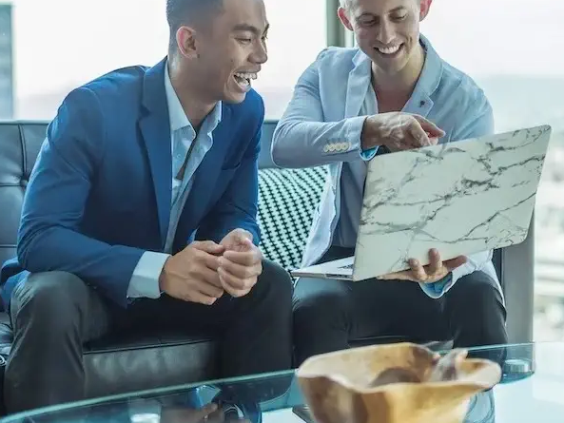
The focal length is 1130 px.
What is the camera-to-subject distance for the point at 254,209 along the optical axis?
239 centimetres

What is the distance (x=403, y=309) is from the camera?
7.56ft

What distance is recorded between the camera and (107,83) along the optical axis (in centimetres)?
222

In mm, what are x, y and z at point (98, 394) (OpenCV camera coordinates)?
(-332, 330, 2043)

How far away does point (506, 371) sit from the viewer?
1.79 metres

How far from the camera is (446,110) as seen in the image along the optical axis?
243 centimetres

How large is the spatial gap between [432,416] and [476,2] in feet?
6.99

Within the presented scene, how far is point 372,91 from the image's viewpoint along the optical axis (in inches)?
97.1

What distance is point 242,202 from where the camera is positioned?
2.36m

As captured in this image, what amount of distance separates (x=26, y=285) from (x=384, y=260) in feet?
2.12

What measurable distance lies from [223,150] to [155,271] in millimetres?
368

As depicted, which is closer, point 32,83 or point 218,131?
point 218,131

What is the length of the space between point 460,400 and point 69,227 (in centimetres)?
104

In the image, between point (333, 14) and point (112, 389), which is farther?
point (333, 14)

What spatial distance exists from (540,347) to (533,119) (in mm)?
1200

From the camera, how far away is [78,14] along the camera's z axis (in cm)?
337

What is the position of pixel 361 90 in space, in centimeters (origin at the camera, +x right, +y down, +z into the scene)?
(17, -26, 245)

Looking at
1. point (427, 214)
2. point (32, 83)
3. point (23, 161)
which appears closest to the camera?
point (427, 214)

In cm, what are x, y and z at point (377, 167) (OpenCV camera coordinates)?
(14, -6, 167)

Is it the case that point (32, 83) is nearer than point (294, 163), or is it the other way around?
point (294, 163)

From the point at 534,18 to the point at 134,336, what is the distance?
60.0 inches

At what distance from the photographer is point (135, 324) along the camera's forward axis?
2.18 metres

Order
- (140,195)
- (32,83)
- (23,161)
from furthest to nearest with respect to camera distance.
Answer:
(32,83) → (23,161) → (140,195)
